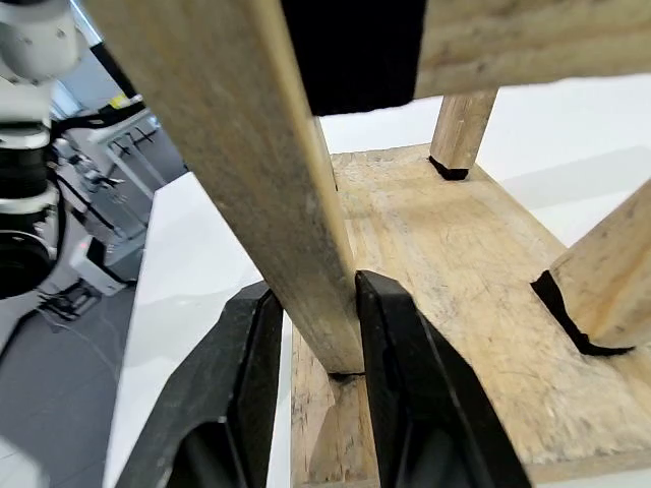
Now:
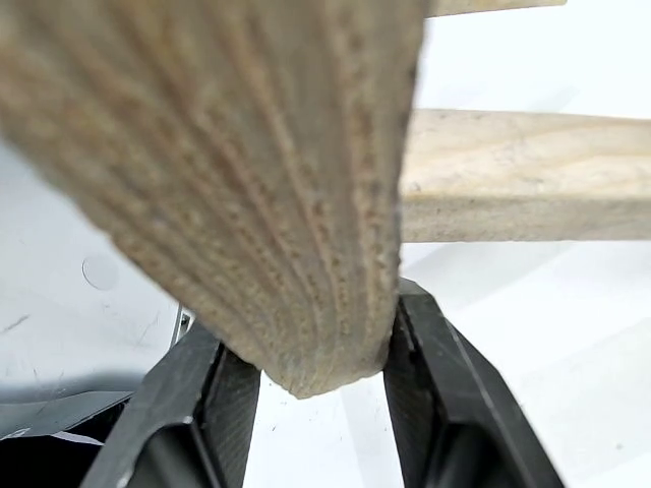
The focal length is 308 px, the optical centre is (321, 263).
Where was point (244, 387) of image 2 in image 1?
on the gripper
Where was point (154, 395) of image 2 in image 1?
on the gripper
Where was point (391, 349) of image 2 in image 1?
on the gripper
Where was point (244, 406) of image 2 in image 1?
on the gripper
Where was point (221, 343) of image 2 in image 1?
on the gripper
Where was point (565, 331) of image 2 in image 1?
out of view
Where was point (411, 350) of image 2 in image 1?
on the gripper
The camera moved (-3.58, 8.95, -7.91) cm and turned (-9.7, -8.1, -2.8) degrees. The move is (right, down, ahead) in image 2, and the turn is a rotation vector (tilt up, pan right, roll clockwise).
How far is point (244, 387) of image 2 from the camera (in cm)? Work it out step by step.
Match in image 1: it moves with the camera, so can't triangulate
Depth by eye ~ 6.8 cm
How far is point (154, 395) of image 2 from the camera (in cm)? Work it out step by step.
Match in image 1: it moves with the camera, so can't triangulate
Depth by eye ~ 5.7 cm
